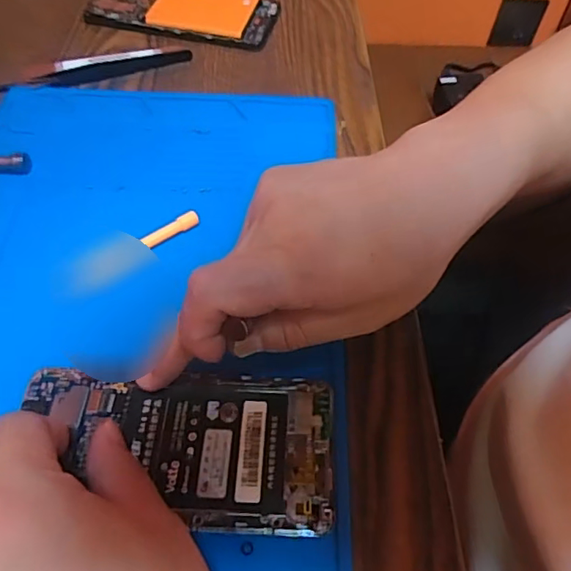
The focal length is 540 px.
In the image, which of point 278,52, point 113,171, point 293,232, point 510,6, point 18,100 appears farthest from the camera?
point 510,6

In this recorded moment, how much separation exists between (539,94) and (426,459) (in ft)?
0.654

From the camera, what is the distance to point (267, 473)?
0.231m

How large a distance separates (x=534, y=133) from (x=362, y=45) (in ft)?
0.689

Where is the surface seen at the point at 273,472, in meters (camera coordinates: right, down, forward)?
(-0.005, 0.081, 0.231)

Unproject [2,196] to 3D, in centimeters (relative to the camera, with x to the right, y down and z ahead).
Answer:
(-17.0, -5.3, 33.4)

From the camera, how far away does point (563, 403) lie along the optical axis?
1.014 ft

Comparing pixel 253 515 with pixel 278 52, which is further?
pixel 278 52

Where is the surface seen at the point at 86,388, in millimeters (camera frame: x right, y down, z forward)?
(-92, 48, 250)

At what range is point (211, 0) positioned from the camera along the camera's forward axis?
1.502ft

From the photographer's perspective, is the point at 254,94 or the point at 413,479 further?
the point at 254,94

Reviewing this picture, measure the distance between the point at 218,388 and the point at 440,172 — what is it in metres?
0.143

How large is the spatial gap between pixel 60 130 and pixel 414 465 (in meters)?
0.304

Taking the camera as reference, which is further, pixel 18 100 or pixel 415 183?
pixel 18 100

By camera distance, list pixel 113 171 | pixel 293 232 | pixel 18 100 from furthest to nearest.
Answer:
pixel 18 100 → pixel 113 171 → pixel 293 232

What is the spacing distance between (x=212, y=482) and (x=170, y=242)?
0.471 ft

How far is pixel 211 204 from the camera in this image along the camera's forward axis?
33.1 cm

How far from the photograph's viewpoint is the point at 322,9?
477 mm

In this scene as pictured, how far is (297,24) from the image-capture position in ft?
1.518

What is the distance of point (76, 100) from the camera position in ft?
1.278

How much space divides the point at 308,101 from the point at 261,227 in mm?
200

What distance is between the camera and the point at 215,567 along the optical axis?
0.212 metres

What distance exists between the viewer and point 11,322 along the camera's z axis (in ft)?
0.940
